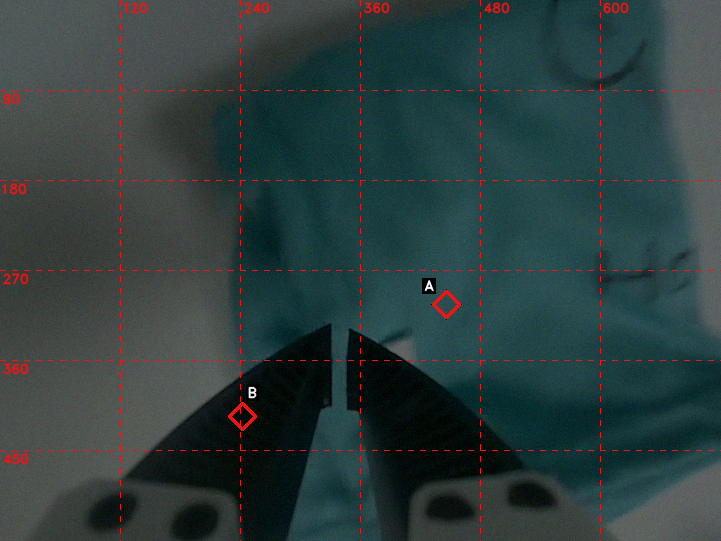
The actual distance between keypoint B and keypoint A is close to 8.4cm.
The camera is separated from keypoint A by 16.4cm.
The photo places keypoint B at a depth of 9.7cm.
